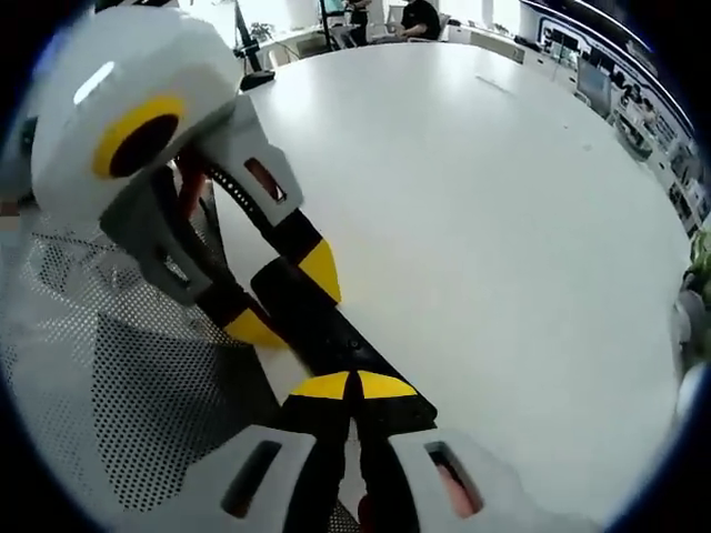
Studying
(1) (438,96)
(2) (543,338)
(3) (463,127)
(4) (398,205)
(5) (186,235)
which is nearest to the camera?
(5) (186,235)

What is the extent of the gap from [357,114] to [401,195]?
0.592 feet

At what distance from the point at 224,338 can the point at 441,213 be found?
0.22 meters

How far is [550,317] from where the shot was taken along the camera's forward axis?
0.14m

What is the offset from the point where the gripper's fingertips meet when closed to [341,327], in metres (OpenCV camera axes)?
(-0.019, -0.014, 0.027)

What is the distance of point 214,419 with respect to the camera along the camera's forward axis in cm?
12.5

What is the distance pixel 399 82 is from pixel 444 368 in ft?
1.57

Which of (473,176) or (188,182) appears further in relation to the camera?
(473,176)

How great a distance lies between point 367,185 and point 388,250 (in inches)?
3.01

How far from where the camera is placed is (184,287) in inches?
4.19

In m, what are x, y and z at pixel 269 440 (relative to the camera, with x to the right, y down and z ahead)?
(-0.026, 0.053, 0.053)

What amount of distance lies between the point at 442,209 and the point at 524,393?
0.569ft

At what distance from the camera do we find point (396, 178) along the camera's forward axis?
221mm

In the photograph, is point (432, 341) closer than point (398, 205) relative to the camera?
Yes

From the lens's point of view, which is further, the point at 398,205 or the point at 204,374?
the point at 398,205

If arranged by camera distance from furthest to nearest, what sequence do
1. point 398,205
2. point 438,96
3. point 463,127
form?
point 438,96
point 463,127
point 398,205

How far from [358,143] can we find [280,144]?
0.11 metres

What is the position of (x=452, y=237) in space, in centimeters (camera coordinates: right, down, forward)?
(8.4, -2.5, 18.5)

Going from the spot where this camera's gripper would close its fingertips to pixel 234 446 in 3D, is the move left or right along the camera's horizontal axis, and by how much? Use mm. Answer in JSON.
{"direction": "left", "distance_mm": 46}

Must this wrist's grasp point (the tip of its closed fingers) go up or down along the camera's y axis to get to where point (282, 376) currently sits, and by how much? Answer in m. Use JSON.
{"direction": "down", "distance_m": 0.025}

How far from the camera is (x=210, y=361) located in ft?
0.50

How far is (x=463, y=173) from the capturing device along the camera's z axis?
21.7cm

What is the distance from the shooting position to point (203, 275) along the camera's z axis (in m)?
0.11

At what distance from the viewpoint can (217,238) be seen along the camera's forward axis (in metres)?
0.21

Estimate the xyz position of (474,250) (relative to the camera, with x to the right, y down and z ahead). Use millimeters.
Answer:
(101, -13, 177)

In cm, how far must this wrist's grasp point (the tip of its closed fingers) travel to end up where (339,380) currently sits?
3.3

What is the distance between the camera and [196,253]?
10.5cm
